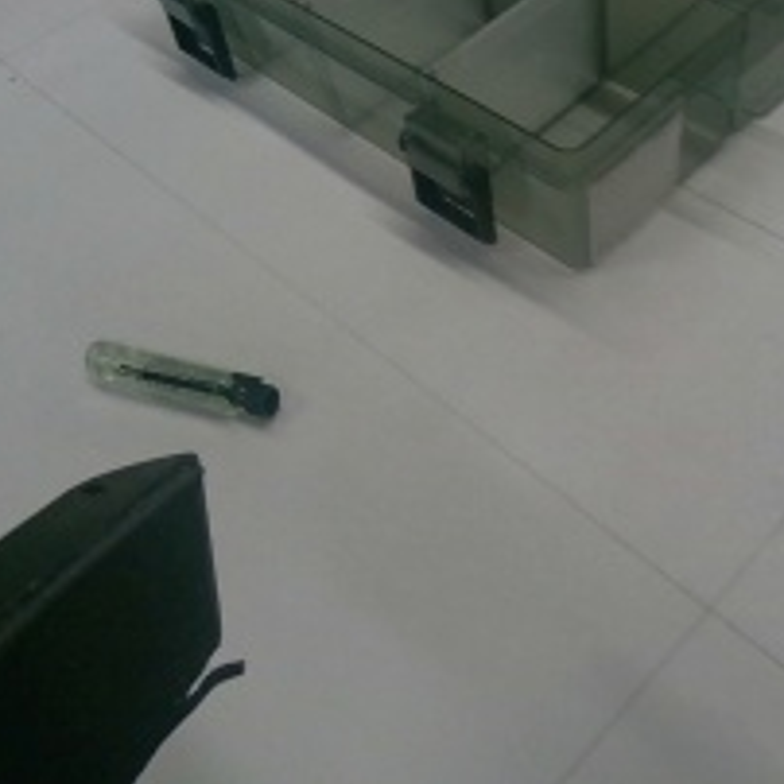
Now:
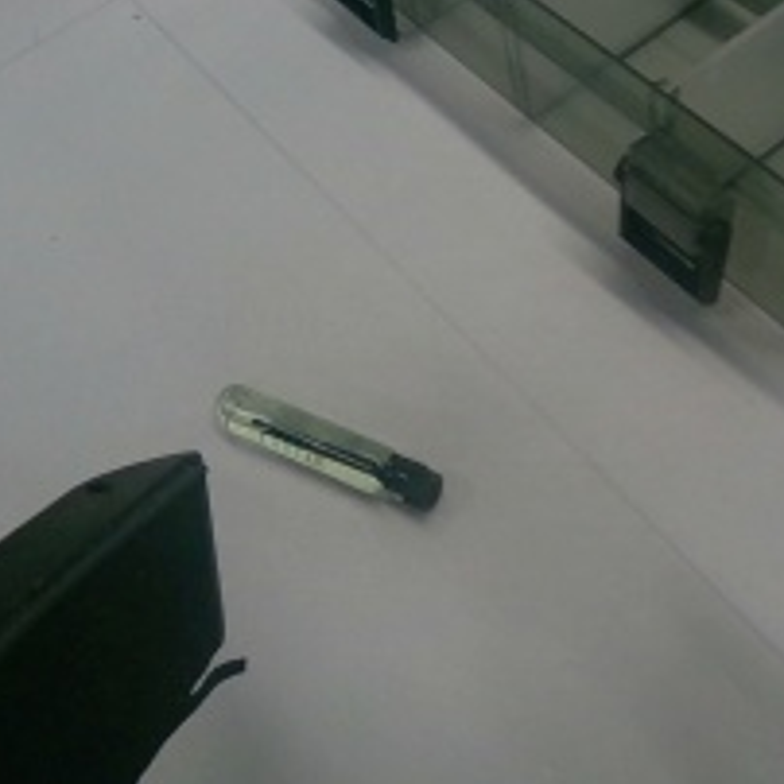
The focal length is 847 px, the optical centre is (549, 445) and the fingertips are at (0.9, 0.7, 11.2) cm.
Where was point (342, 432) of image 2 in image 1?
[192, 366]
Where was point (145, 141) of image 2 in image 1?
[22, 173]
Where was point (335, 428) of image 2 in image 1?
[186, 364]
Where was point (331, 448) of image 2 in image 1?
[184, 379]
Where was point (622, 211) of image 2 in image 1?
[414, 179]
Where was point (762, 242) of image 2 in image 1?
[521, 187]
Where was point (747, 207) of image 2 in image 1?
[499, 156]
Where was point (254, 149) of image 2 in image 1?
[117, 170]
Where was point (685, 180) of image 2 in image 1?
[445, 136]
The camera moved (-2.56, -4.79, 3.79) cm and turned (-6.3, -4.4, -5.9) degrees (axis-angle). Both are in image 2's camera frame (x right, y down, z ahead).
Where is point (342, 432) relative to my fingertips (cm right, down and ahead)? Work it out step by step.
In image 1: (192, 366)
Lens distortion: small
With the camera's turn undone = (192, 366) rotated by (6.3, 4.4, 5.9) degrees = (275, 242)
Parallax in y = 242 − 432 = -190 px
Pixels from centre = 242 − 445 = -203 px
Depth = (focal length × move down − pixels from centre × move ahead) ÷ parallax = (847 × (-4.79) − (-203) × 3.79) ÷ (-190) = (-4057.13 − (-769.37)) ÷ (-190) = -3287.76 ÷ (-190) = 17.3 cm
Right of the camera = (x − centre x) × depth ÷ focal length = (342 − 549) × 17.3 ÷ 847 = -4.2 cm
Down from the camera = (y − centre y) × depth ÷ focal length = (432 − 445) × 17.3 ÷ 847 = -0.3 cm
Offset = (right, down, depth) − fingertips = (-4.2, -0.3, 17.3) − (0.9, 0.7, 11.2) = (-5.1, -1.0, 6.1) cm
Between the fingers? no
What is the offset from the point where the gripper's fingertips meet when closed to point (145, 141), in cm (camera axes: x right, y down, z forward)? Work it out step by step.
In image 1: (22, 173)
Lens distortion: small
With the camera's turn undone = (22, 173) rotated by (6.3, 4.4, 5.9) degrees = (122, 30)
Parallax in y = 30 − 141 = -111 px
Pixels from centre = 30 − 445 = -415 px
Depth = (focal length × move down − pixels from centre × move ahead) ÷ parallax = (847 × (-4.79) − (-415) × 3.79) ÷ (-111) = (-4057.13 − (-1572.85)) ÷ (-111) = -2484.28 ÷ (-111) = 22.4 cm
Right of the camera = (x − centre x) × depth ÷ focal length = (145 − 549) × 22.4 ÷ 847 = -10.7 cm
Down from the camera = (y − centre y) × depth ÷ focal length = (141 − 445) × 22.4 ÷ 847 = -8.0 cm
Offset = (right, down, depth) − fingertips = (-10.7, -8.0, 22.4) − (0.9, 0.7, 11.2) = (-11.6, -8.7, 11.2) cm
Between the fingers? no
